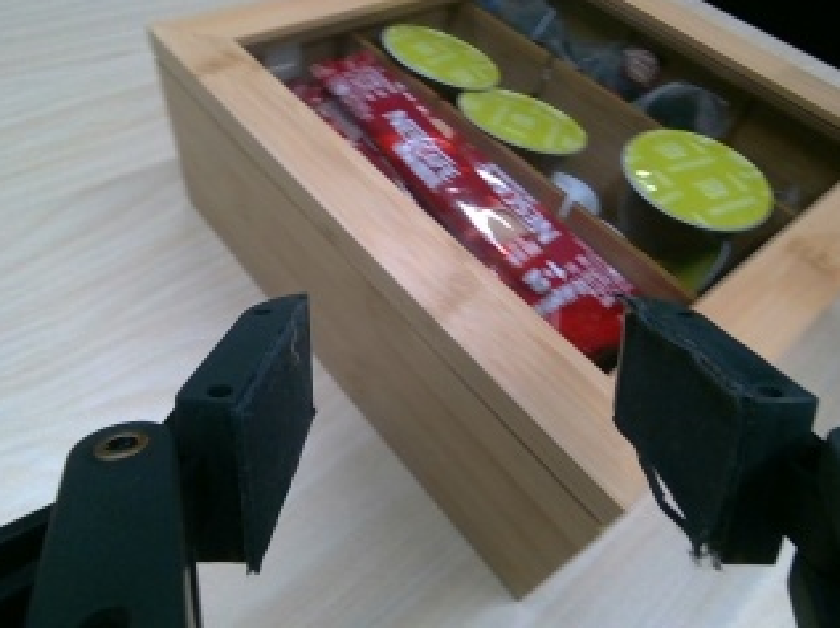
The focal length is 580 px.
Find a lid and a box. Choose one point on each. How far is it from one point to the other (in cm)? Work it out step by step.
Lid: at (690, 173), depth ≈ 20.4 cm
Box: at (486, 401), depth ≈ 14.5 cm
Gap in the image plane ≈ 10.7 cm
Depth gap = 20.4 − 14.5 = 5.9 cm
Straight-line distance = √(gap in the image plane² + depth gap²) = √(10.7² + 5.9²) = 12.2 cm
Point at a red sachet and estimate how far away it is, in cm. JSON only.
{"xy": [491, 213], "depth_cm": 18.4}
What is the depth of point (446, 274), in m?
0.155
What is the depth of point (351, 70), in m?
0.224
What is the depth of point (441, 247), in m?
0.161
